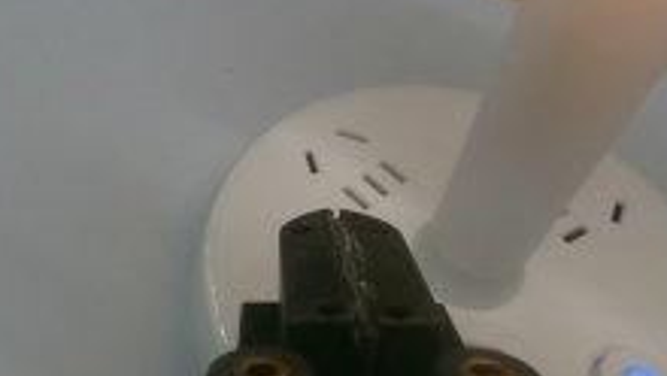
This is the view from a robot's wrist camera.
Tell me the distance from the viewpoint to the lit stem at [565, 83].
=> 96 mm
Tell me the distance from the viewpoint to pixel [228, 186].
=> 150 mm
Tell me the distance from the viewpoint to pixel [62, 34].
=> 218 mm
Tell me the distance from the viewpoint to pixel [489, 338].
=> 134 mm
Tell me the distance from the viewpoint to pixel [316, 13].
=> 245 mm
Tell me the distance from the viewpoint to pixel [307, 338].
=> 73 mm
